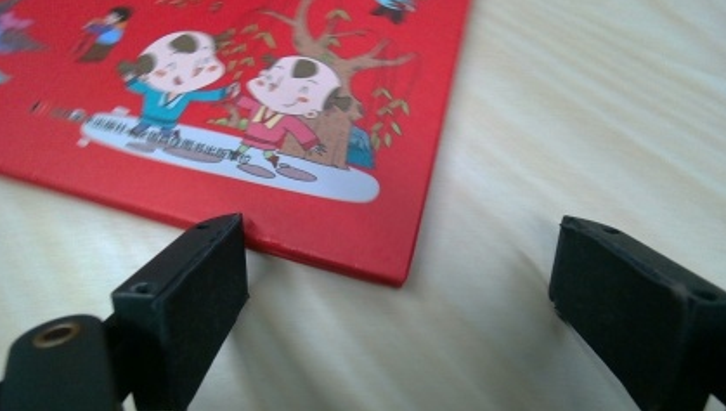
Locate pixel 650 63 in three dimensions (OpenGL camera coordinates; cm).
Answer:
(10.1, 5.0, -13.2)

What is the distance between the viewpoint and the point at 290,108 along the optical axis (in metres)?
0.11

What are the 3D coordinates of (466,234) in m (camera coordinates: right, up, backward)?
(0.029, -0.008, -0.106)

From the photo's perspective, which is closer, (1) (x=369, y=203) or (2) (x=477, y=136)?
(1) (x=369, y=203)

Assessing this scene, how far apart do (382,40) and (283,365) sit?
0.10 meters

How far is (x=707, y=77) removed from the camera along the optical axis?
0.425 feet

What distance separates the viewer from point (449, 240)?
105 millimetres

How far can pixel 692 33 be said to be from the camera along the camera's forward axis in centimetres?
13.7

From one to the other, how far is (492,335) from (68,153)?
0.401 feet

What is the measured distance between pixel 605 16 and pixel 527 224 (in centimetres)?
9.5

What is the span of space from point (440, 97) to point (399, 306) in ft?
0.20

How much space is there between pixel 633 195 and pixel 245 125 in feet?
0.38

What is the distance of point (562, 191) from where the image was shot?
0.367 feet

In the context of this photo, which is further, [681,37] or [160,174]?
[681,37]

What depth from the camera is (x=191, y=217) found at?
9.4 centimetres

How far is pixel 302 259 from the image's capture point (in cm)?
9.2

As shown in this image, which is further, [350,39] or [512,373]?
[350,39]

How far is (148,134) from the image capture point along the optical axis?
0.10m

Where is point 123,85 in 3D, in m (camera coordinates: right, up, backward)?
(-0.072, 0.036, -0.112)

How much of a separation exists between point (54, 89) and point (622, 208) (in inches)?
6.76

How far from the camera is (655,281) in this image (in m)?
0.06
